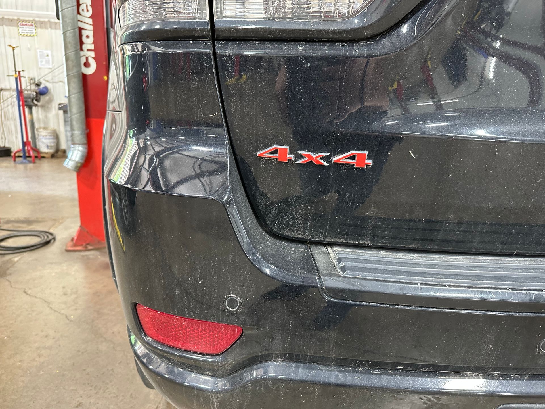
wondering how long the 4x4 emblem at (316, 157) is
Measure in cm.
I'd put the 4x4 emblem at (316, 157) at 16.7 centimeters.
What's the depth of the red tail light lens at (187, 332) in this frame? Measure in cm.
Estimated at 68.3 centimeters.
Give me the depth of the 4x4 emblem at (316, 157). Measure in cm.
Roughly 65.3 centimeters from the viewpoint.
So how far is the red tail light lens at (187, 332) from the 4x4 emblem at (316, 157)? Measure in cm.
Just about 32.8 centimeters.
